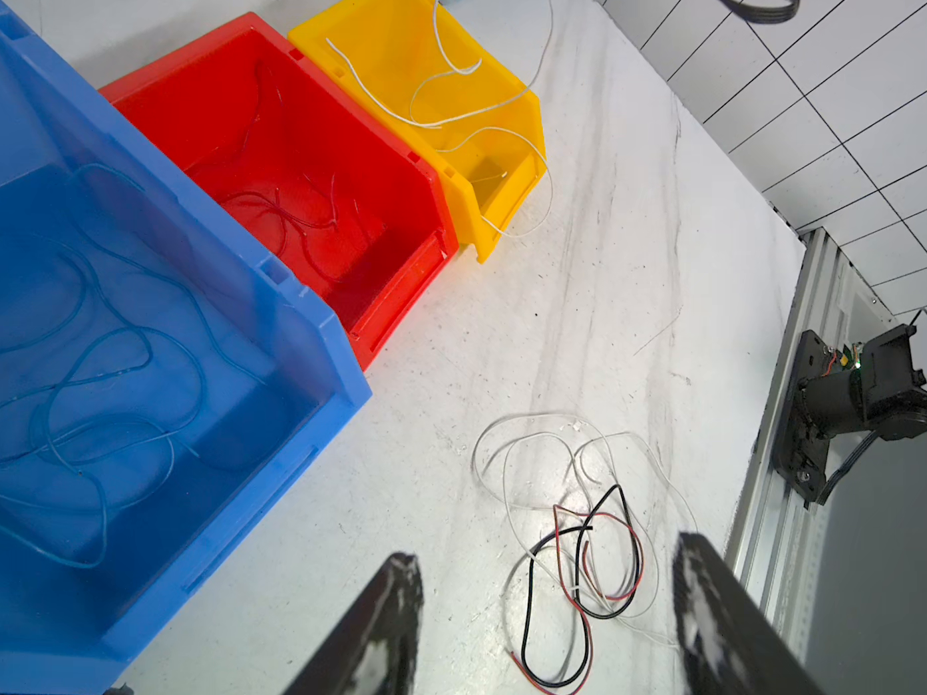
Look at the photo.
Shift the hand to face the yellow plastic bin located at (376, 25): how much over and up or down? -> That's 0.104 m left and 0.115 m up.
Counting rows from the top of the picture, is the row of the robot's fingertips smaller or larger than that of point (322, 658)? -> The row number is smaller for the robot's fingertips.
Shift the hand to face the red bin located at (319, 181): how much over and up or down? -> That's 0.148 m left and 0.020 m up.
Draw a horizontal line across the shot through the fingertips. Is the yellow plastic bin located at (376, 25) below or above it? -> In the shot, the yellow plastic bin located at (376, 25) is above the fingertips.
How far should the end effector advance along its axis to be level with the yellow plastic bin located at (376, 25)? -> Roughly 0.315 m ahead of the tips.
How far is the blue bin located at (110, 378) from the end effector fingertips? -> 0.268 m in a straight line.
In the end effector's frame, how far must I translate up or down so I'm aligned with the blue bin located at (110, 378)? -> Move the gripper 0.051 m down.
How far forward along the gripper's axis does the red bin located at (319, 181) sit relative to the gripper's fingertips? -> I'd say 0.273 m.
